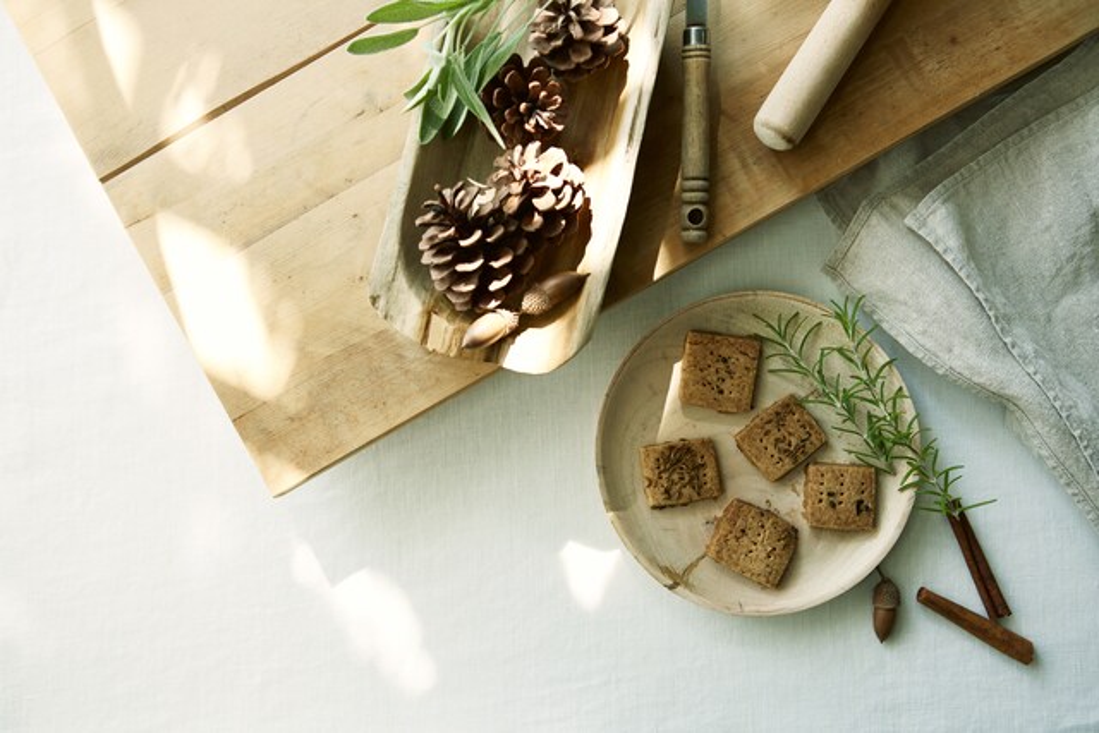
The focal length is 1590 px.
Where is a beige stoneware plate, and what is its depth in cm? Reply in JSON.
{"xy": [692, 522], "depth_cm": 100.1}
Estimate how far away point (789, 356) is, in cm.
98.5
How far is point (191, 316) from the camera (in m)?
0.97
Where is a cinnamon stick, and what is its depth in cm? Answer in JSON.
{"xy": [979, 627], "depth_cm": 99.7}
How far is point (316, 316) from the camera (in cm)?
96.5
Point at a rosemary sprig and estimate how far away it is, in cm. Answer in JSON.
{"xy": [864, 402], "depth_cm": 98.8}
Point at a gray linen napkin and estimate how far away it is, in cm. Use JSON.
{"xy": [996, 256], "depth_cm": 97.6}
